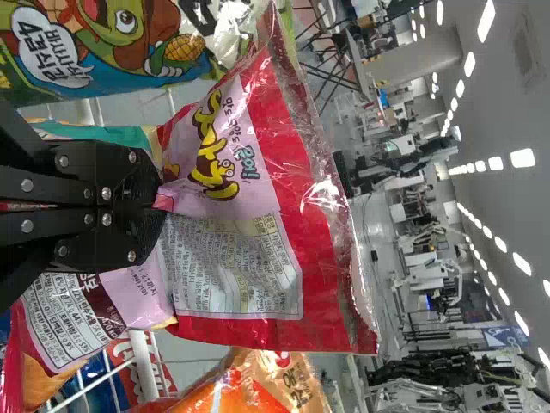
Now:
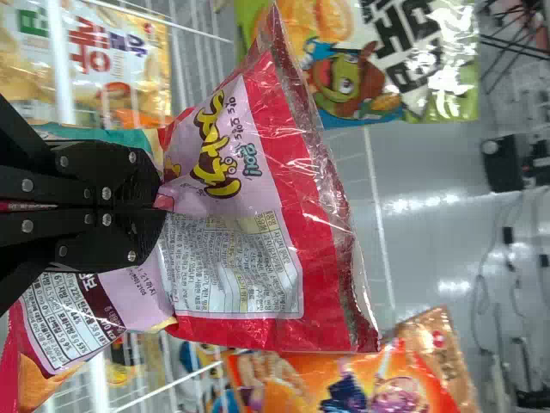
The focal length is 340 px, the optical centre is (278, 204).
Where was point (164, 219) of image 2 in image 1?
moved
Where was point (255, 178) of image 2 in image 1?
moved
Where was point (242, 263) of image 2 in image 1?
moved
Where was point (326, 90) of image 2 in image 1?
[96, 26]
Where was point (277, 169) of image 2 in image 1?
moved
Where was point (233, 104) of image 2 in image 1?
moved
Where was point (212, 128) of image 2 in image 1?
moved
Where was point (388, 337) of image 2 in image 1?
[218, 370]
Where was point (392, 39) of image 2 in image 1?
out of view
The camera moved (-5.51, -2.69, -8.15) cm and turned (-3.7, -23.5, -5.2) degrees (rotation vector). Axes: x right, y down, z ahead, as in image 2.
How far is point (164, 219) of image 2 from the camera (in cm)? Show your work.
Match in image 1: it moved, so can't triangulate
Depth ≈ 16.9 cm
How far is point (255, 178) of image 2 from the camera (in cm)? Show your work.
Match in image 1: it moved, so can't triangulate
Depth ≈ 15.3 cm
